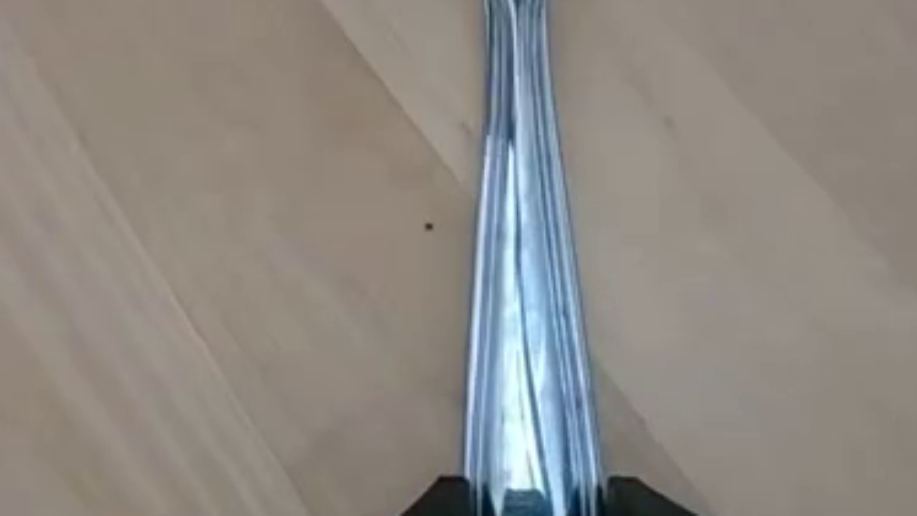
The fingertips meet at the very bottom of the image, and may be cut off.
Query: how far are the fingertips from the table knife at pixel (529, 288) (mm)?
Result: Approx. 30 millimeters
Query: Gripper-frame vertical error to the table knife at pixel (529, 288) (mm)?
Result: 26 millimeters up
